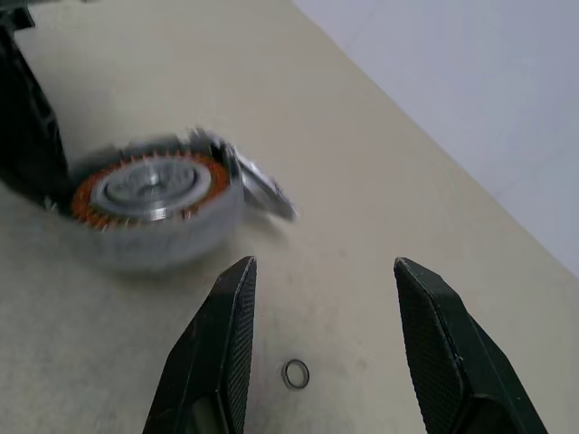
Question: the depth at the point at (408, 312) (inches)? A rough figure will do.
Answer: 4 inches

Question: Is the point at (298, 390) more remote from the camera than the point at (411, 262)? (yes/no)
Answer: yes

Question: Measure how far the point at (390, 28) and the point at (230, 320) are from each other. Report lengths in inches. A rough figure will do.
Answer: 25 inches

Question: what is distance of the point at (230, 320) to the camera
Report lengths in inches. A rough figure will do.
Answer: 3 inches

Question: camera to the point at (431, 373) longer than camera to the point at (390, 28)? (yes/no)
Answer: no

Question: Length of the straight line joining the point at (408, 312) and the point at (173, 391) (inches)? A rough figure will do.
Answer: 2 inches

